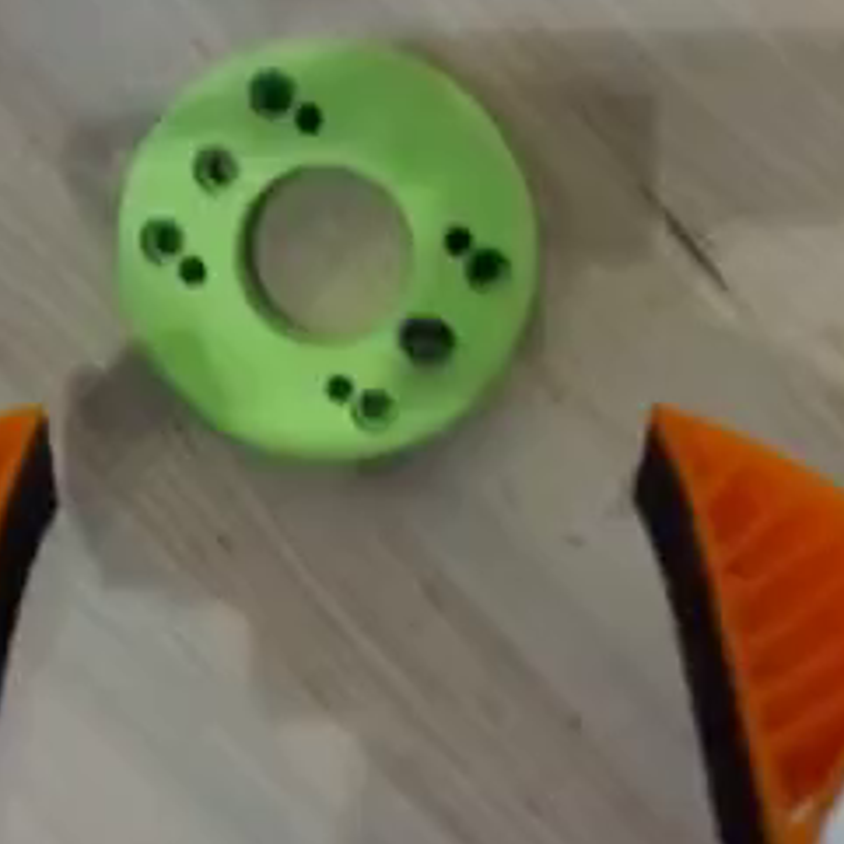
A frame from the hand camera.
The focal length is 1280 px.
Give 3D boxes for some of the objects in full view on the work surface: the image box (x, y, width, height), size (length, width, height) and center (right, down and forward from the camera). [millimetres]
green ring: [116, 42, 423, 420]; [86, 85, 23]; [-20, -36, 276] mm

